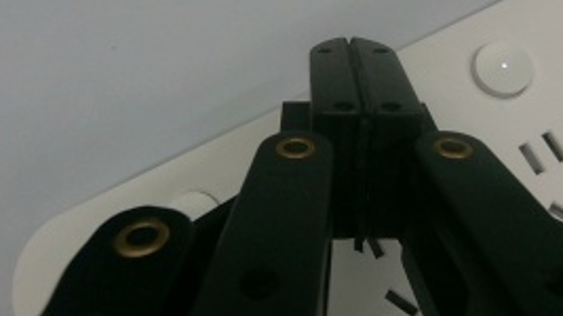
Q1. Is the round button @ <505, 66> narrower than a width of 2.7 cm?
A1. yes

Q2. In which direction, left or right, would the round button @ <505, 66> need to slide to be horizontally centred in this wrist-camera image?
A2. left

